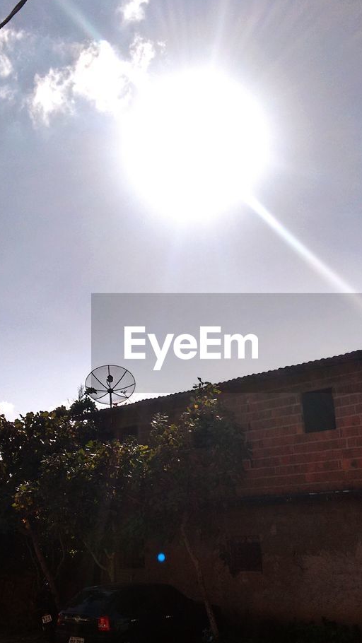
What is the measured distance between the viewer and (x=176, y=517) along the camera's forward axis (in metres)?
12.3

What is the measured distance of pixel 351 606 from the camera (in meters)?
11.2

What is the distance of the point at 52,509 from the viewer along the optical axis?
42.1 ft

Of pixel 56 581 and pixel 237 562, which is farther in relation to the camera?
pixel 56 581

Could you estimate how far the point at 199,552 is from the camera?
14269mm

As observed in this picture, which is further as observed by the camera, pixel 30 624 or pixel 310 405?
pixel 30 624

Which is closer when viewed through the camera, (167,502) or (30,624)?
(167,502)

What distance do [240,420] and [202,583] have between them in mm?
3914

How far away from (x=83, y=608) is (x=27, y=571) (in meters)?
6.94

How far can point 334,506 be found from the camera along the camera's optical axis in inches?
471

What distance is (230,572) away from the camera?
13.4m

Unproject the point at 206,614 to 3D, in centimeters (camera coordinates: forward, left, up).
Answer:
(1272, -56, -655)

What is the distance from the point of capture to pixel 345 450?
1220cm

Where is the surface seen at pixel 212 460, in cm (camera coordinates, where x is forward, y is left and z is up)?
(1231, -67, -298)

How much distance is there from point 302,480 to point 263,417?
1.78 meters

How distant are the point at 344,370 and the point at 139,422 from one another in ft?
22.3

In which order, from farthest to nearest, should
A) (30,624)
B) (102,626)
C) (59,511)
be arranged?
(30,624) → (59,511) → (102,626)

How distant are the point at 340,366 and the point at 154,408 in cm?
607

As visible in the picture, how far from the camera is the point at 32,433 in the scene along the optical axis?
15819 mm

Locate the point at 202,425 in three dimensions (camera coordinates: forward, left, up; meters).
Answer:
(12.52, -0.47, -2.27)

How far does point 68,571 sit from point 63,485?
19.5ft

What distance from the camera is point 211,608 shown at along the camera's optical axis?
12.2 m

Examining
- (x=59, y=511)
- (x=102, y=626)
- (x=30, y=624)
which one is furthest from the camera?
(x=30, y=624)
